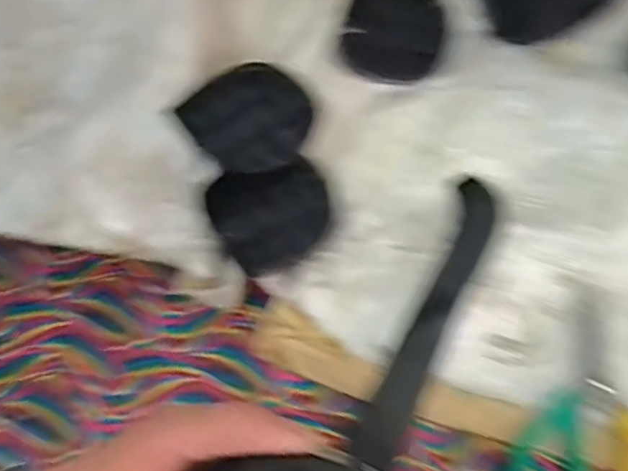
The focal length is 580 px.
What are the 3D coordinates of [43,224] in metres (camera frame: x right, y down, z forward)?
(-0.194, -0.008, 0.407)

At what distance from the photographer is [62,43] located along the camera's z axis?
0.465 meters

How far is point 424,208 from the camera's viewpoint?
47.2cm

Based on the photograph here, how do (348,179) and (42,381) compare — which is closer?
(42,381)

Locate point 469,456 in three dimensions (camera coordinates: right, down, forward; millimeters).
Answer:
(103, 147, 389)

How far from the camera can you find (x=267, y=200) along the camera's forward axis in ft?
1.412

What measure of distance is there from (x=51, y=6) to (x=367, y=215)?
0.314 meters

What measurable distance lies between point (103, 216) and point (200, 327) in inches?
4.18

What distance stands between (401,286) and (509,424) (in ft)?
0.391

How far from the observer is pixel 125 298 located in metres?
0.422

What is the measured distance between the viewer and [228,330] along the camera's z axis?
1.370ft

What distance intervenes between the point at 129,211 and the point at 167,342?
3.86 inches

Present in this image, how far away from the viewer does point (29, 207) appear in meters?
0.416

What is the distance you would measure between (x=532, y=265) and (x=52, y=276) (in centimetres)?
36.4

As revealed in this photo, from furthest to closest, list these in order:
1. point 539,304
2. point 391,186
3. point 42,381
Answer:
point 391,186, point 539,304, point 42,381

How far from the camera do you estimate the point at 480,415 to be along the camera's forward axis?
39.9 centimetres

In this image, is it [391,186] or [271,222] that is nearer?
[271,222]

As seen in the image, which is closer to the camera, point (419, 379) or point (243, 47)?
point (419, 379)

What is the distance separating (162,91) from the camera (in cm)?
43.6

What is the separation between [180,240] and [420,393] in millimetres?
199

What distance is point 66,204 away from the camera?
0.411m

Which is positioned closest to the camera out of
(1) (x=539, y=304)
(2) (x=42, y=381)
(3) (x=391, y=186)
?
(2) (x=42, y=381)

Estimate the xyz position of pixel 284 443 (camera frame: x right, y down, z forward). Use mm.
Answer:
(-9, 66, 182)
